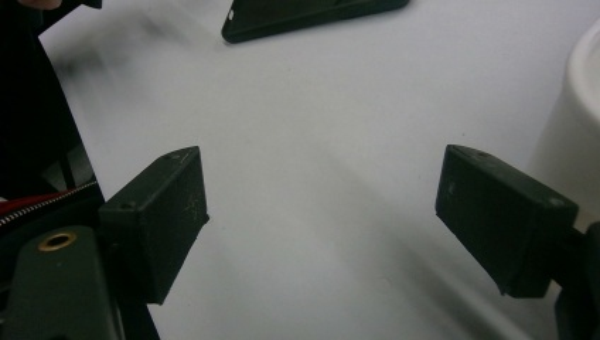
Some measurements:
The distance from the camera to the surface at <235, 284> comes out to 15.7 centimeters.
The 3D distance between the surface at <423, 37> and the surface at <420, 305> comes to 17.0 centimeters.
Along the camera's viewing axis, the surface at <494, 268> is 7.7 centimeters out.
Of the surface at <375, 216> and the surface at <420, 305>, the camera is closer to the surface at <420, 305>.
From where the picture was taken, the surface at <412, 94> is about 18.5 centimeters away.
